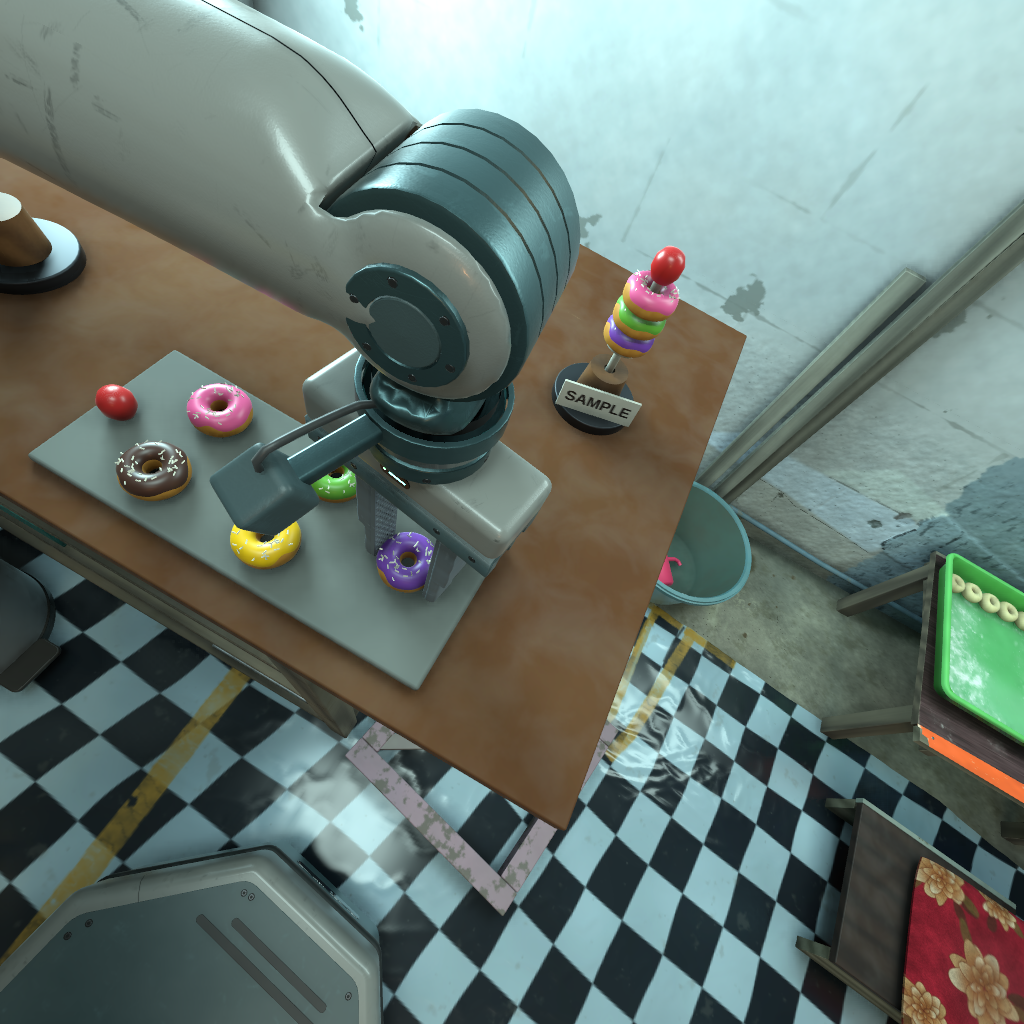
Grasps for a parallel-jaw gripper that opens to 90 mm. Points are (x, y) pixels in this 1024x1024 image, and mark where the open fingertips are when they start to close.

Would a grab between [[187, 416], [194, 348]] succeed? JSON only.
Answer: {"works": false, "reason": "finger_hits_object"}

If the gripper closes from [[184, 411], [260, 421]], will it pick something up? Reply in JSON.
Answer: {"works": true}

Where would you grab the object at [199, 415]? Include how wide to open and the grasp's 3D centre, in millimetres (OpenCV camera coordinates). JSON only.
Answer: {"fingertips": [[177, 427], [265, 405]], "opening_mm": 68, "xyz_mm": [-241, -80, 418]}

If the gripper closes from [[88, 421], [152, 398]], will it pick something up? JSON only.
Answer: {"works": true}

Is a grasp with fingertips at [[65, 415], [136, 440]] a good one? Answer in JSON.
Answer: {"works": false, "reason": "slips"}

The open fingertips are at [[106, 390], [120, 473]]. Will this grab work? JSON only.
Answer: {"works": false, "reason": "finger_hits_object"}

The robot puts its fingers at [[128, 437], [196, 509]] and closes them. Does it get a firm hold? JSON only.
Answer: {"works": true}

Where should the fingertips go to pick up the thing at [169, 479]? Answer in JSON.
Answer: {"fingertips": [[109, 499], [203, 456]]}

